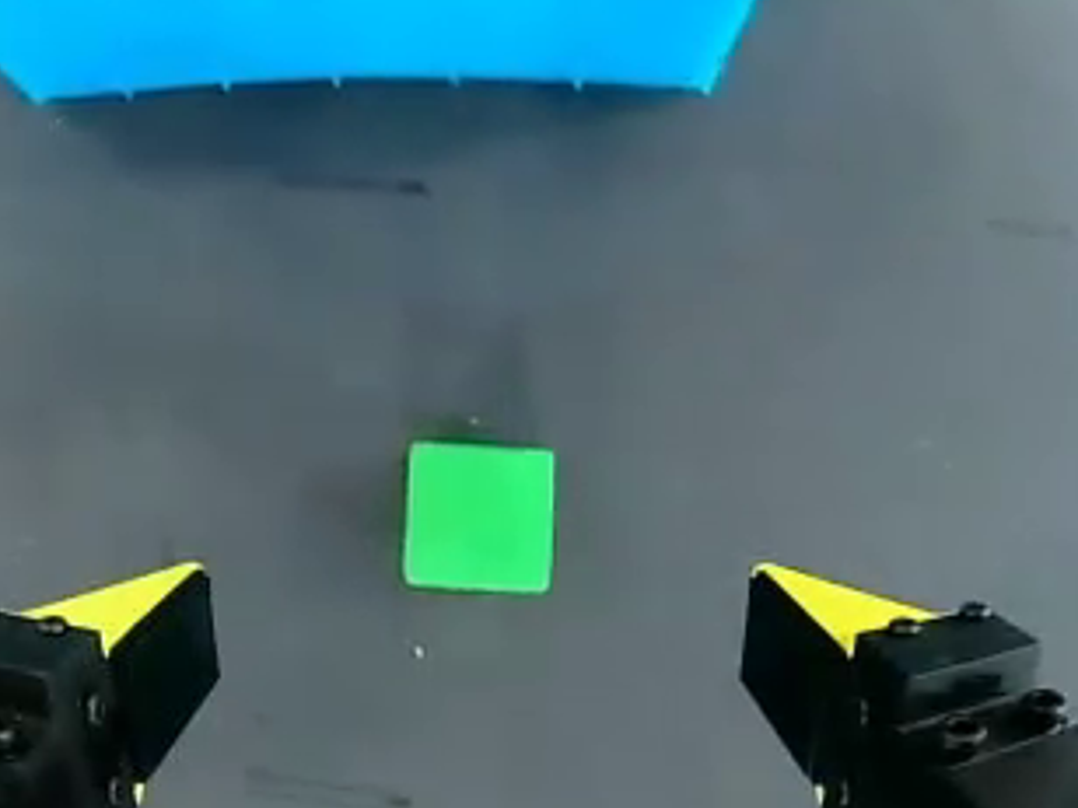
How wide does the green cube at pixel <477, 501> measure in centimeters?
3 cm, roughly.
